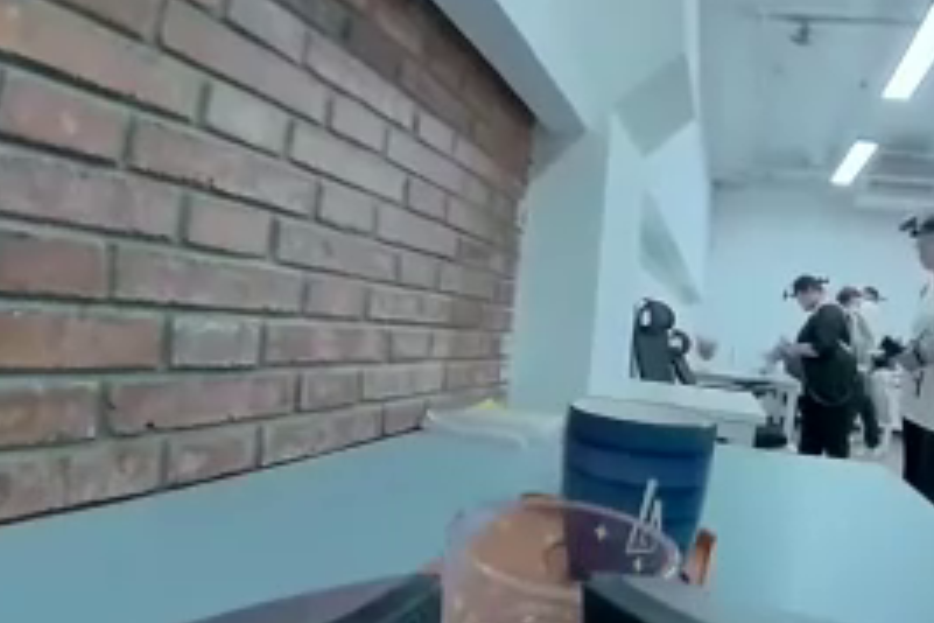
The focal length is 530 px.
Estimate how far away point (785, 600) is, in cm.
36.8
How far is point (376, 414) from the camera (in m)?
0.75
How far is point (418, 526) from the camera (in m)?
0.47
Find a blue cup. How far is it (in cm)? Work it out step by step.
Pixel: (634, 460)
Endpoints: (563, 456), (704, 484)
Span in the image = sqrt((704 - 563)^2 + (484 - 456)^2) = 144 px
Real span ≈ 6.6 cm
Depth = focal length * real span / span in the image = 530 * 6.6 / 144 = 24.3 cm
